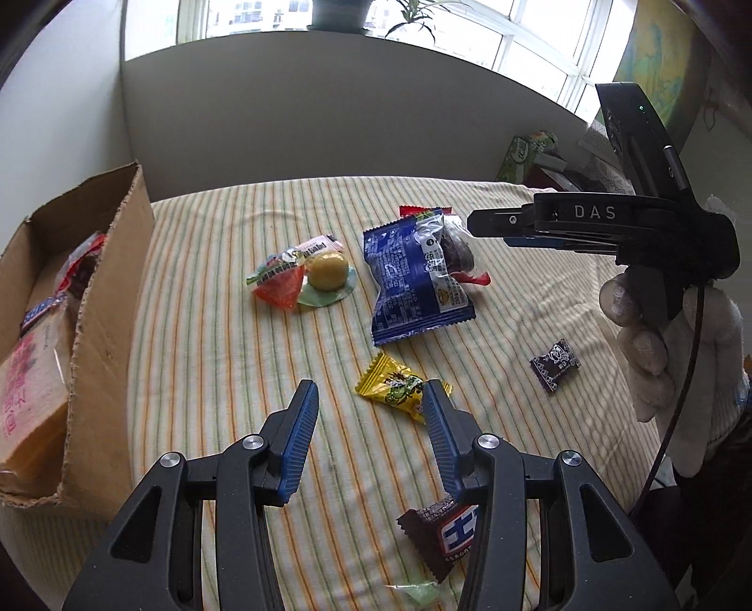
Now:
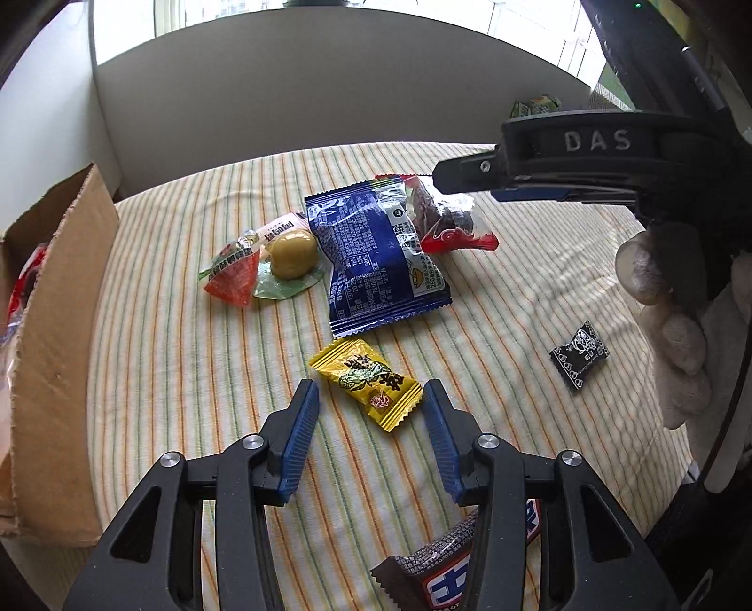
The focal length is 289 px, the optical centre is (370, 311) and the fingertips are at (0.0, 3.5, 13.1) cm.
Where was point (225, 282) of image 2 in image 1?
[273, 288]
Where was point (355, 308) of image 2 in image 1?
[391, 321]
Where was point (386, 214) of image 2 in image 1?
[419, 244]
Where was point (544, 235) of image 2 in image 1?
[530, 267]
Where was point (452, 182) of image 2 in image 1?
[484, 227]
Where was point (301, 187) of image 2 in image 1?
[328, 213]
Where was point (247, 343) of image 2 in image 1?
[291, 339]
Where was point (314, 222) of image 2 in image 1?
[367, 252]
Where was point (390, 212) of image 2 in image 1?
[424, 242]
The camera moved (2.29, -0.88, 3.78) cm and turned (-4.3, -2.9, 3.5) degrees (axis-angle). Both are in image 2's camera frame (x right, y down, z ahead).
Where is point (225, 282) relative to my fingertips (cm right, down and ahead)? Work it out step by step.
Match in image 1: (273, 288)
Lens distortion: too large to triangulate
Estimated depth: about 13.8 cm
Right of the camera: about -7.6 cm
Down from the camera: about -1.5 cm
From the fingertips = (right, down, depth) - fingertips = (-7.6, -1.5, 13.8) - (0.0, 3.5, 13.1) = (-7.6, -5.0, 0.7) cm
Would the fingertips close on that exact spot? no
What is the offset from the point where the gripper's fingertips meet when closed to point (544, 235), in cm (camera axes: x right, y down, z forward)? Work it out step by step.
Match in image 1: (530, 267)
Lens distortion: too large to triangulate
Estimated depth: about 21.1 cm
Right of the camera: about 15.0 cm
Down from the camera: about -6.5 cm
From the fingertips = (right, down, depth) - fingertips = (15.0, -6.5, 21.1) - (0.0, 3.5, 13.1) = (15.0, -10.0, 8.0) cm
Would the fingertips close on that exact spot? no
